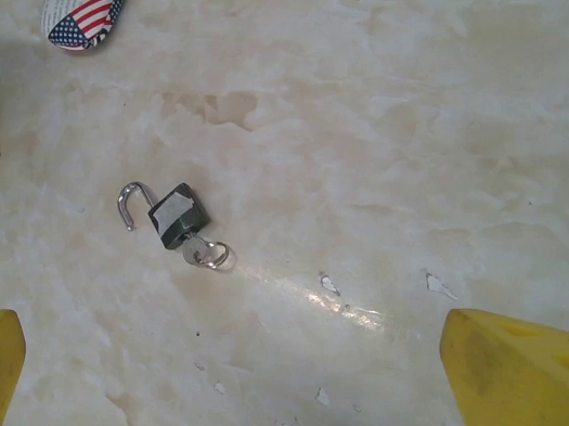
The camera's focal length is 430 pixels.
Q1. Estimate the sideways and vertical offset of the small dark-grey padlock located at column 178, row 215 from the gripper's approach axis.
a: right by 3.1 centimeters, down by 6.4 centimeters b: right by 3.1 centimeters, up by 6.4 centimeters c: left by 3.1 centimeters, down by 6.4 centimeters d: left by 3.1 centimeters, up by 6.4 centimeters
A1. c: left by 3.1 centimeters, down by 6.4 centimeters

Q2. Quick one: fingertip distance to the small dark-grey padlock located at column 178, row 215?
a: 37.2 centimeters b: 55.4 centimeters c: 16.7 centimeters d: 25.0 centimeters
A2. c: 16.7 centimeters

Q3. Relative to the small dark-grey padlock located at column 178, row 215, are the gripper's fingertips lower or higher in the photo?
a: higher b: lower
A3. b: lower

